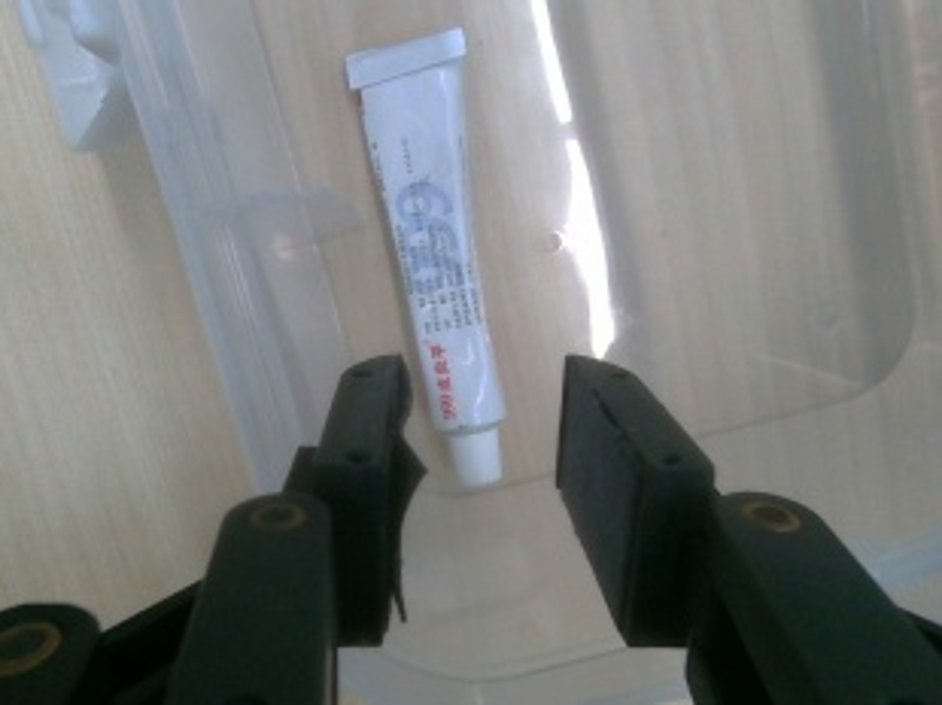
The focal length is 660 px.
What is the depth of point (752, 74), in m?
0.20
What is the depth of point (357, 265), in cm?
20.5
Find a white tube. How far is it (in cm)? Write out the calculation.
Location: (405, 77)
Edges: (404, 43), (447, 439)
Apparent span = sqrt((447 - 404)**2 + (439 - 43)**2) = 398 px
Real span ~ 11.5 cm
Depth = focal length * real span / apparent span = 660 * 11.5 / 398 = 19.1 cm
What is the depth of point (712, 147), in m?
0.20
